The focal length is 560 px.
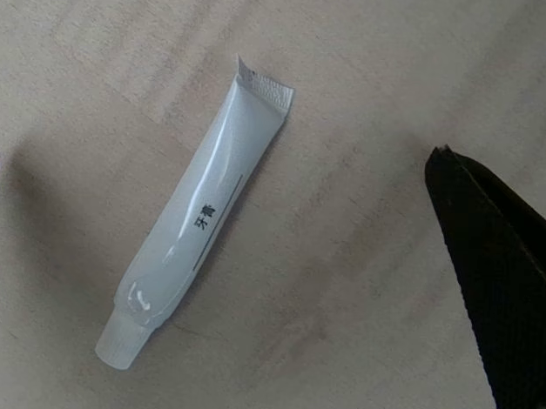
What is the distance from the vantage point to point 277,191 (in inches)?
5.16

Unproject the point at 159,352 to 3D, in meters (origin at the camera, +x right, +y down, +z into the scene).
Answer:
(-0.027, 0.035, 0.132)

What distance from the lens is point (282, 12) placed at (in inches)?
5.02

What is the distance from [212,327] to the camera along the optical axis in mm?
133

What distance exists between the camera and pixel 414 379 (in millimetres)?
138

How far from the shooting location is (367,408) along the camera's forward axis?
0.452ft

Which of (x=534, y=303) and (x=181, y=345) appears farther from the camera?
(x=181, y=345)

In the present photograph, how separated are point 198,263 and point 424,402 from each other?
0.205 ft

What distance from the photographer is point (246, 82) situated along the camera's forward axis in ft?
0.39

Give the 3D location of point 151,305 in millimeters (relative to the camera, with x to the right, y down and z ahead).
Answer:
(-26, 22, 119)

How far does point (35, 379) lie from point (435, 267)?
3.82 inches

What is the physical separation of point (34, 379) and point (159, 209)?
0.05 meters

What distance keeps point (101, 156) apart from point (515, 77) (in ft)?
0.31

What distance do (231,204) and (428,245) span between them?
1.82 inches

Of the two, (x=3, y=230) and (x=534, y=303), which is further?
(x=3, y=230)

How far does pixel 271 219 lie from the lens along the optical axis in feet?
0.43

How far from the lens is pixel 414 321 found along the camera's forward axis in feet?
0.45

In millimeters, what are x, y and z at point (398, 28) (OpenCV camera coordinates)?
(27, -39, 131)

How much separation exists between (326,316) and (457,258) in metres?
0.03

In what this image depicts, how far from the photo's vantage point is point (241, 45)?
0.418 ft
